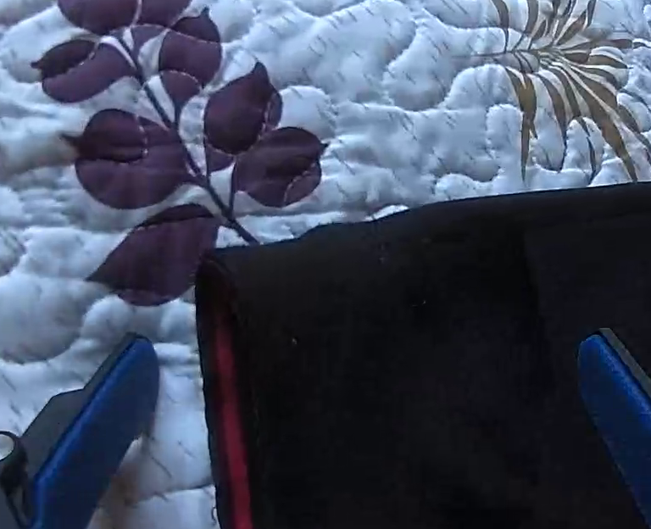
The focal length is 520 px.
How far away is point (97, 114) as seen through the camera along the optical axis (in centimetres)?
10.9

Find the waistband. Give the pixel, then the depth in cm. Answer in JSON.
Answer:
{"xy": [234, 457], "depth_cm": 10.8}

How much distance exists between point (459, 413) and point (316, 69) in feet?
0.323

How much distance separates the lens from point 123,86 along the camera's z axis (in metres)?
0.112

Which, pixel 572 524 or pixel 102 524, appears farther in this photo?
pixel 572 524

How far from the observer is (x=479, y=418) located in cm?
12.9

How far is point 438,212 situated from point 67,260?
92mm

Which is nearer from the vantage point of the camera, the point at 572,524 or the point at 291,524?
the point at 291,524

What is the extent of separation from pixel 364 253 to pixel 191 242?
1.58 inches

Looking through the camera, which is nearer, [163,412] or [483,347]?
[163,412]

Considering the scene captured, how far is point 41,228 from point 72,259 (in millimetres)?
10

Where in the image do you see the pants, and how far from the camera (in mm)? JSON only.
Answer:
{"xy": [539, 372], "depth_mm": 137}

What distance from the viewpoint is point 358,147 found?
0.134m

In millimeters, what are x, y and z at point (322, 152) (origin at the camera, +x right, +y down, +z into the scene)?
(-1, -29, 130)

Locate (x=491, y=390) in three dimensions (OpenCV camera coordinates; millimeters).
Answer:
(43, 35, 131)

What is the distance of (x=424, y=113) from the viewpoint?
0.143m

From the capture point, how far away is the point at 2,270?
0.098 metres

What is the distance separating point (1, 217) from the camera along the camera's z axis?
3.89 inches

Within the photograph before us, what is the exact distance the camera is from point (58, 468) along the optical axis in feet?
0.240
